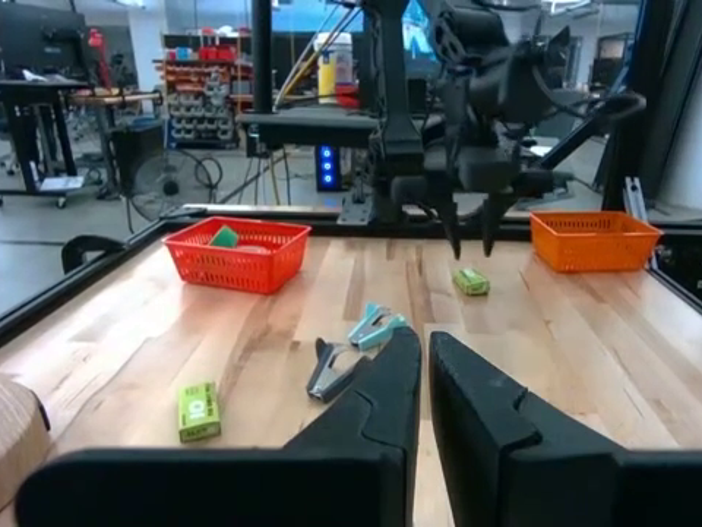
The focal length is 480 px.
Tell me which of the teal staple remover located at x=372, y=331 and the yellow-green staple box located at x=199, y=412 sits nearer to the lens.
Pretty sure it's the yellow-green staple box.
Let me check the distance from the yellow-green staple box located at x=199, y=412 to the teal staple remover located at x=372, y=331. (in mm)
Estimated: 182 millimetres.
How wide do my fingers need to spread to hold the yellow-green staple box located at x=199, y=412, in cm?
roughly 3.0 centimetres
